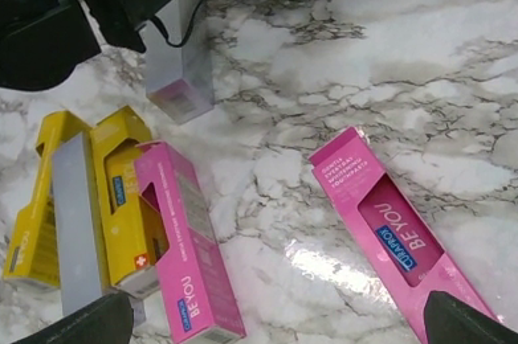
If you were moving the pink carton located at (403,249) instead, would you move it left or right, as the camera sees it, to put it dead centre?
left

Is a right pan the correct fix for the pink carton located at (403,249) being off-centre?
yes

